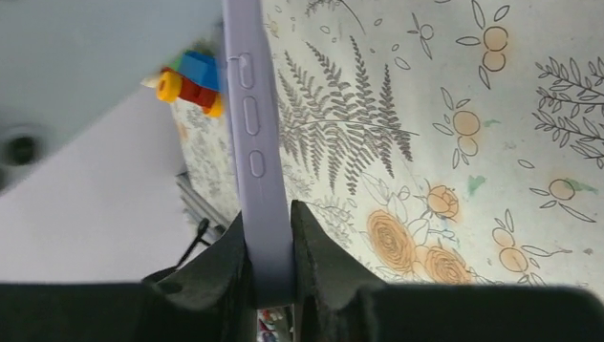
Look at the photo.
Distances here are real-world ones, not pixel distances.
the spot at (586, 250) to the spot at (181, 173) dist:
69.7 centimetres
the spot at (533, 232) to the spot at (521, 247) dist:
1.0 centimetres
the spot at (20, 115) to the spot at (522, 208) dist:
19.9 centimetres
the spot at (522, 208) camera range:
16.7 centimetres
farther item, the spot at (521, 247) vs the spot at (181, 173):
the spot at (181, 173)
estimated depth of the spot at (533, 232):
16.6 centimetres
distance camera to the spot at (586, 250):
15.1 centimetres
